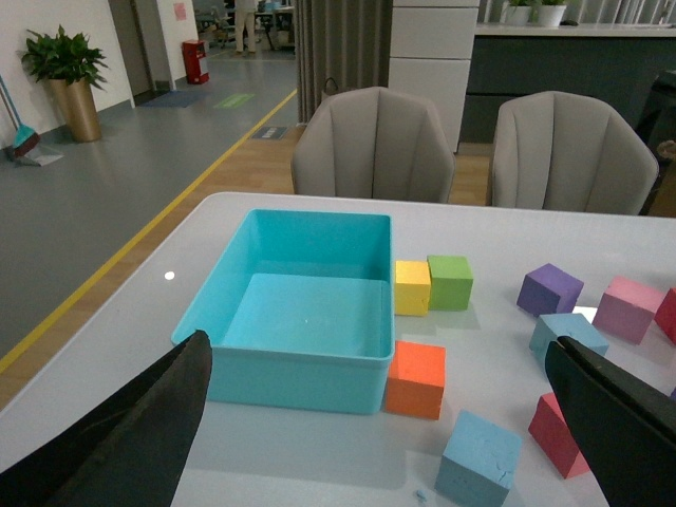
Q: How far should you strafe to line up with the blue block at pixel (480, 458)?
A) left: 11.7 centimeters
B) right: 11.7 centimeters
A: B)
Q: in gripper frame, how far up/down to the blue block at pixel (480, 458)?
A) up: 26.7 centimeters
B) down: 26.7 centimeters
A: B)
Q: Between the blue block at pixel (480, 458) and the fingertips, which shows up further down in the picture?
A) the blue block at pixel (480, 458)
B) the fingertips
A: A)
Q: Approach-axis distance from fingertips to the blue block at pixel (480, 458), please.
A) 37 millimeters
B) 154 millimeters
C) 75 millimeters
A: B)
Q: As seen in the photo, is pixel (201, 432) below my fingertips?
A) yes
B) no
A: A)
